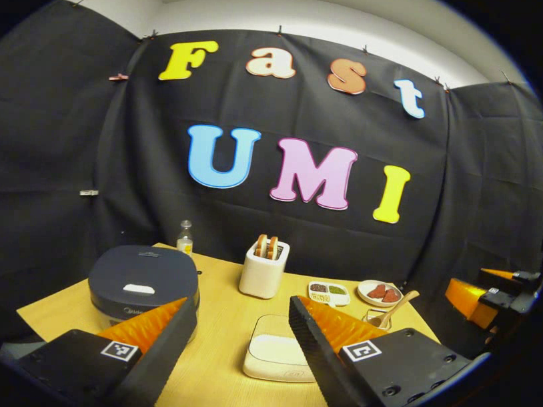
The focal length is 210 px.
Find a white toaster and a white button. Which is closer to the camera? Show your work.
White toaster: pixel (263, 269), depth ≈ 62.2 cm
White button: pixel (139, 288), depth ≈ 31.1 cm
Compare the depths: 31.1 < 62.2
Closer: white button
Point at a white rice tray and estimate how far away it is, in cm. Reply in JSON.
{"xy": [275, 357], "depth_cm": 34.7}
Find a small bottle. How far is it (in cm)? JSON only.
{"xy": [184, 237], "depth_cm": 80.3}
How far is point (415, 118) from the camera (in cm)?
77.3
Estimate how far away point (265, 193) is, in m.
0.921
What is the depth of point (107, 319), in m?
0.265
